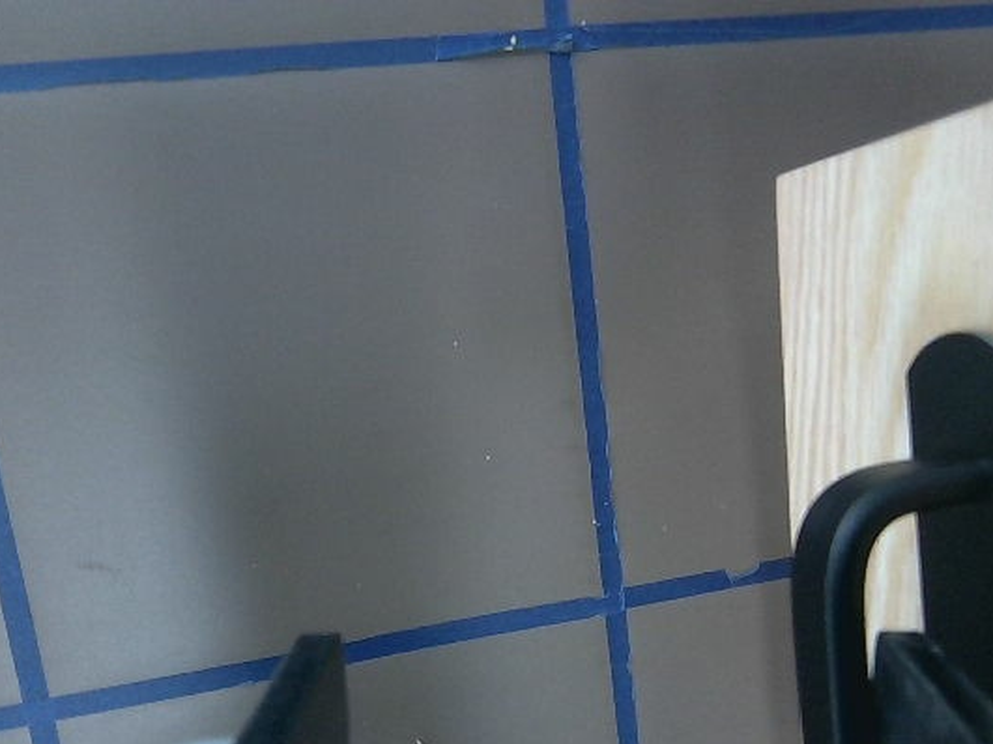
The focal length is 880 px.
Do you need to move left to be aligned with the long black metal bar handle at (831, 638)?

No

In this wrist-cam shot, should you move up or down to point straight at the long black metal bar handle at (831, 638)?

Up

